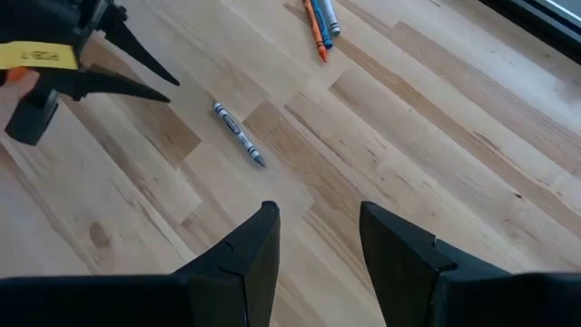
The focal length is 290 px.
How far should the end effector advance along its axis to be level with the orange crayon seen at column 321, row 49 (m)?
about 0.25 metres
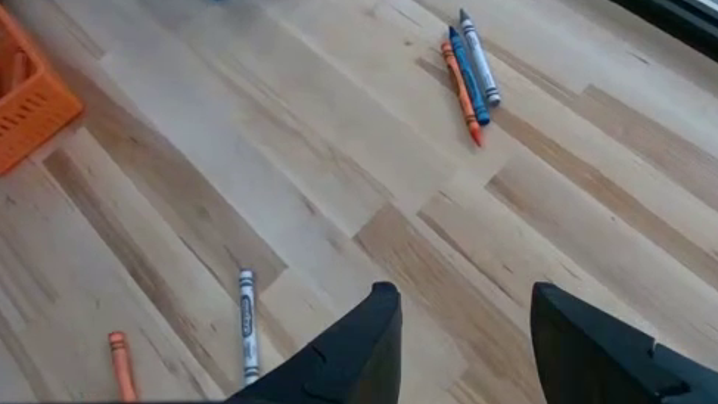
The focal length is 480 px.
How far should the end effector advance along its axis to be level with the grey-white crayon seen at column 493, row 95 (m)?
about 0.27 metres
